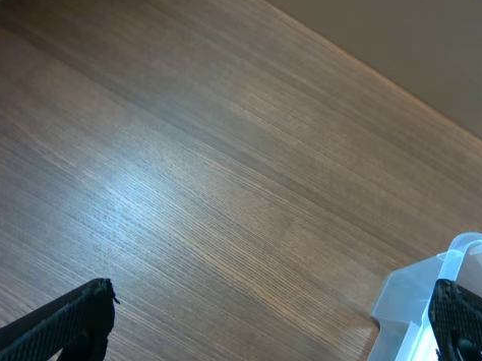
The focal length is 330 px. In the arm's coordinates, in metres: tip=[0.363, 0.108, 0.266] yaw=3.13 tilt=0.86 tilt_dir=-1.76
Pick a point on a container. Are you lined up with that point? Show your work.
Container: at (475, 263)
Spot straight below the gripper: (219, 306)
Error right in the image ≈ 0.229 m
Error up in the image ≈ 0.039 m
Image right, in the arm's axes = (cos(yaw), sin(yaw)) = (cos(3.13), sin(3.13)) = (-1.000, 0.012)
Image up, in the arm's axes = (-sin(yaw), cos(yaw)) = (-0.012, -1.000)
Move = error right × image right + error up × image up = 0.229 × (-1.000, 0.012) + 0.039 × (-0.012, -1.000) = (-0.229, -0.036) m
New position = tip + move = (0.363, 0.108) + (-0.229, -0.036) = (0.134, 0.072) m
Length of the move = √((-0.229)² + (-0.036)²) = 0.232 m
Lined up (within 0.02 m)? 0.232 ≥ 0.02, so no
